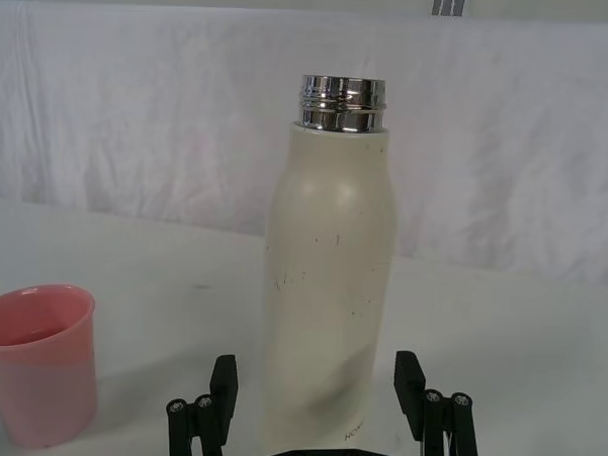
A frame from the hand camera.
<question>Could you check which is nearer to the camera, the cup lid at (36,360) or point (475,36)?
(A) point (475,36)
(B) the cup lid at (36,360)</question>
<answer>(B)</answer>
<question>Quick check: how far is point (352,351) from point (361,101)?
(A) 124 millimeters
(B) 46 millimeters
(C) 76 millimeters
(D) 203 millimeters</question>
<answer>(A)</answer>
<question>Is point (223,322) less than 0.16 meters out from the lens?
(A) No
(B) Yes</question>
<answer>(A)</answer>
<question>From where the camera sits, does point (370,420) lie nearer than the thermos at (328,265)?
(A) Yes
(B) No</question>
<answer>(B)</answer>
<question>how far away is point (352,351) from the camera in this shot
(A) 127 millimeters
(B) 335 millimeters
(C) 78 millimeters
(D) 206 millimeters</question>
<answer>(D)</answer>
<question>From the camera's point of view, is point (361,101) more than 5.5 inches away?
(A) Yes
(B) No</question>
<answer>(A)</answer>
